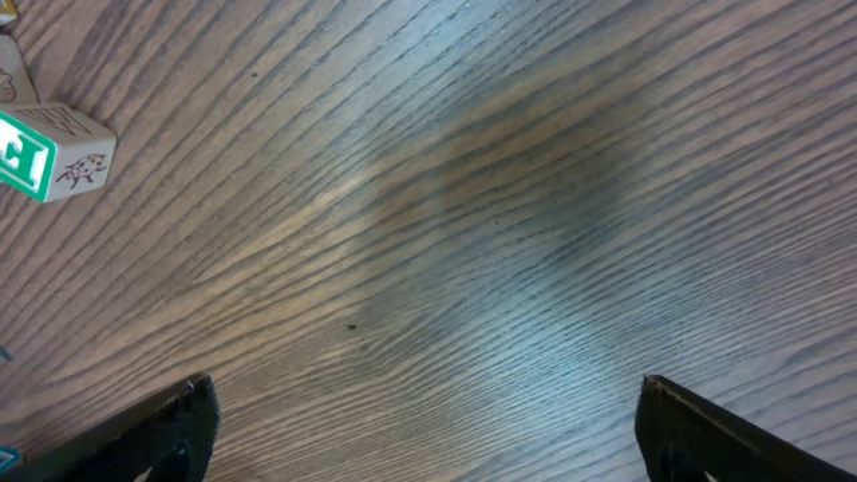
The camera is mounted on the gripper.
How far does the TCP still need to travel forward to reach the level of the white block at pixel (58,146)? The white block at pixel (58,146) lies ahead of the gripper tips, along the gripper axis, by 99 mm.
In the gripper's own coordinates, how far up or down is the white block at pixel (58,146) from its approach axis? In the wrist view, the vertical jog that puts the tool tip in line with the white block at pixel (58,146) is 33 mm up.
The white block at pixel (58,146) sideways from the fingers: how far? The left/right gap between the gripper fingers and the white block at pixel (58,146) measures 148 mm to the left.
